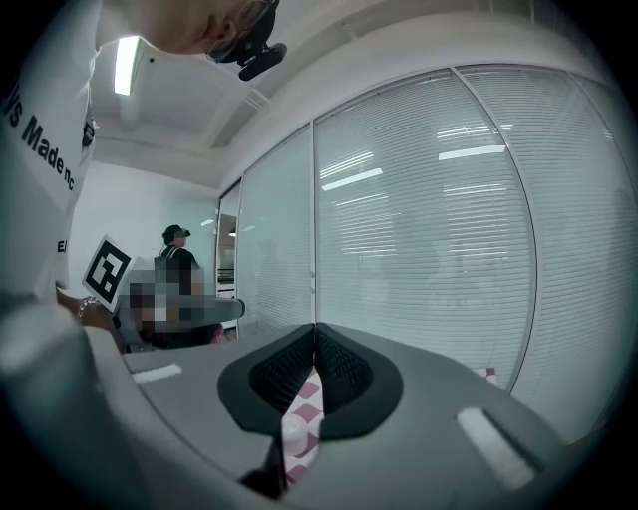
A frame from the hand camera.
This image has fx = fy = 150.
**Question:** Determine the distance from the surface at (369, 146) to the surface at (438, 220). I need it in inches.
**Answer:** 22 inches.

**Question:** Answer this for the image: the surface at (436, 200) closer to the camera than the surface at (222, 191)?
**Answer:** Yes.

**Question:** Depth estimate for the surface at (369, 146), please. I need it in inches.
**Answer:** 29 inches.

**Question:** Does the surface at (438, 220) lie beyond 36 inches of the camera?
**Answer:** No.

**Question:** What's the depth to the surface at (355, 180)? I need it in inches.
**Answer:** 31 inches.

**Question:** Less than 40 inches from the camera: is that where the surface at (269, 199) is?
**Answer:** No.

